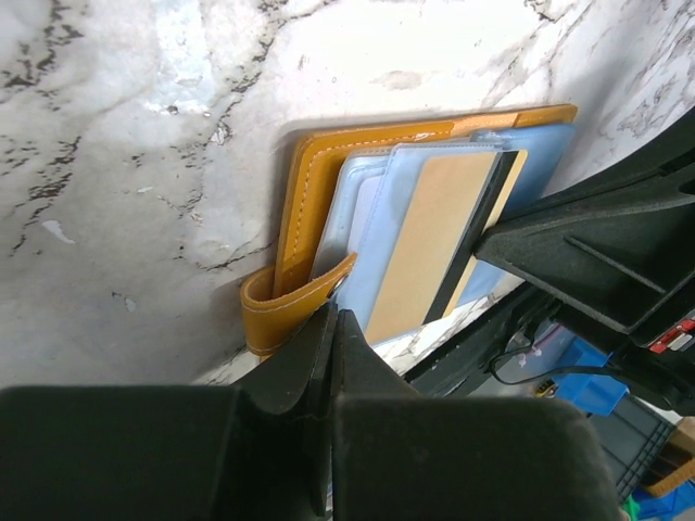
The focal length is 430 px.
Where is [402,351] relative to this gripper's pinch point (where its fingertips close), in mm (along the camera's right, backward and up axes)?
(35, -86, -28)

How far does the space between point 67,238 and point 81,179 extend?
0.013 metres

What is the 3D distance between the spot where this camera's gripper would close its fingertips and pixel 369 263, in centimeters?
2.4

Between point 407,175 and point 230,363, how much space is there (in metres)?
0.082

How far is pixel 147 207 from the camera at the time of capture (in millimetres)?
88

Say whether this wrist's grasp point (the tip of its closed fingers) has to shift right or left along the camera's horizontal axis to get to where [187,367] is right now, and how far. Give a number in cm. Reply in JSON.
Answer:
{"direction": "left", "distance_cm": 4.2}

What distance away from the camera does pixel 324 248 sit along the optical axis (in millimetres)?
124

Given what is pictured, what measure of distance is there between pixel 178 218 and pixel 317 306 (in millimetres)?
52

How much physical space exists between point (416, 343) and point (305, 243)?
0.458 feet

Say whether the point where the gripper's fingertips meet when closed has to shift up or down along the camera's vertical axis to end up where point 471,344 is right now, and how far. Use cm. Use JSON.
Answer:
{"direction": "down", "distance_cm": 4.2}

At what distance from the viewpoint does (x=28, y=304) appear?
0.083 meters

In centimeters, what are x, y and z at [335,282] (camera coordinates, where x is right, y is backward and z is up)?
(-0.5, -12.9, -0.5)

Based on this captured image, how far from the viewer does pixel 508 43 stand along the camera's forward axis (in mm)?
137

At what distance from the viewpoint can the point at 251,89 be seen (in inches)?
3.47

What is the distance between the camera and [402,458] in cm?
3.0

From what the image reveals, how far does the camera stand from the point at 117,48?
0.069 meters

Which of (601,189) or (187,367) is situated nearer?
(187,367)

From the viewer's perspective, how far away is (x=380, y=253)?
0.466 ft

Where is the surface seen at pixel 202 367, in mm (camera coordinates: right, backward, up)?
(-45, -130, -31)

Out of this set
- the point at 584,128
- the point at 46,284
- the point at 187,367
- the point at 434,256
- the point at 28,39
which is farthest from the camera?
the point at 584,128

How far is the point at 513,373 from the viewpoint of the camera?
499 millimetres

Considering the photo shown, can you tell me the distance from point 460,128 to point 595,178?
77 mm

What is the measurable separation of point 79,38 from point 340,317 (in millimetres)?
92

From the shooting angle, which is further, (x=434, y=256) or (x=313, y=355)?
(x=434, y=256)

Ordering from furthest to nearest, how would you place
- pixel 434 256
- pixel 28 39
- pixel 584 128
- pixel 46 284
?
pixel 584 128
pixel 434 256
pixel 46 284
pixel 28 39

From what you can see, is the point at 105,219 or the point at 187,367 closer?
the point at 105,219

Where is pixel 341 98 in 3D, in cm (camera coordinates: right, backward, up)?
(-0.2, -10.5, 4.1)
